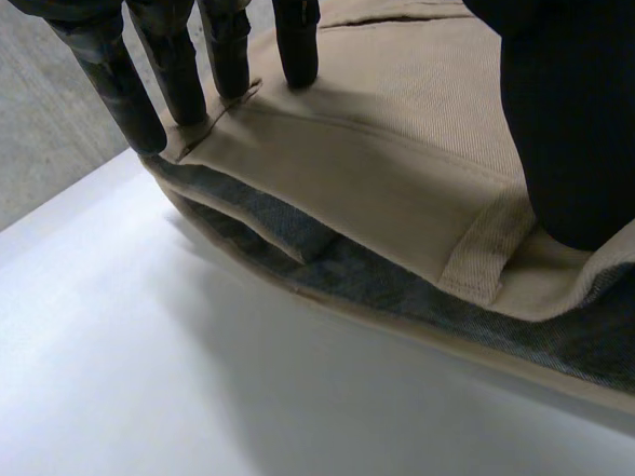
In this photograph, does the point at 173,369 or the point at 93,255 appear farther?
the point at 93,255

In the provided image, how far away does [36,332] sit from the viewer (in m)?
0.32

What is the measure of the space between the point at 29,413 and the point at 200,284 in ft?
0.45

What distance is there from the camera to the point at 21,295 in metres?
0.37

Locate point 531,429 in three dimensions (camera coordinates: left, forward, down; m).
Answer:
(-0.087, 0.173, 0.078)

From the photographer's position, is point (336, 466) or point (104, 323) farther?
point (104, 323)

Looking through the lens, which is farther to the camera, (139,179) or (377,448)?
(139,179)

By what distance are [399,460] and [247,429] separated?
7.6 cm

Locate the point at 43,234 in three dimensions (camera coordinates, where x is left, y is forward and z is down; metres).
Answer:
(0.290, 0.440, -0.003)

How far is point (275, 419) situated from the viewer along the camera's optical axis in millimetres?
209

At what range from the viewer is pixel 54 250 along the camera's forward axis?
0.41m

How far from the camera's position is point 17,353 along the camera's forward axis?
1.036 feet

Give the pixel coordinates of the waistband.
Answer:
(393, 191)

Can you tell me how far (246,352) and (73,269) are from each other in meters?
0.22

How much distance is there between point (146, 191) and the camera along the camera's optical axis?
0.44 m

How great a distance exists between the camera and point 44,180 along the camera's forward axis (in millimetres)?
499

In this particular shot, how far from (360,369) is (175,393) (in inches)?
4.16

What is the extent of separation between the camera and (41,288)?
0.36 m
